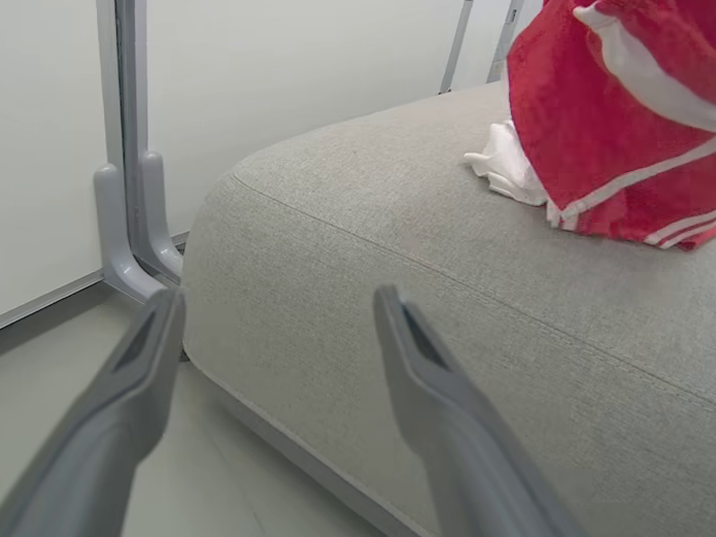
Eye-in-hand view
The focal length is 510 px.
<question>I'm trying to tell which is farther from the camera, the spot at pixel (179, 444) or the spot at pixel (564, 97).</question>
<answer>the spot at pixel (179, 444)</answer>
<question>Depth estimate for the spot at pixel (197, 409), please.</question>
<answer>approximately 0.644 metres</answer>
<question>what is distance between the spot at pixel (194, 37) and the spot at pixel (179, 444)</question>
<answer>approximately 0.561 metres</answer>
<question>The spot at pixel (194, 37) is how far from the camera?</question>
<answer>approximately 0.700 metres</answer>
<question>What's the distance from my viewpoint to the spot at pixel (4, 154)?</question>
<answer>approximately 0.526 metres</answer>
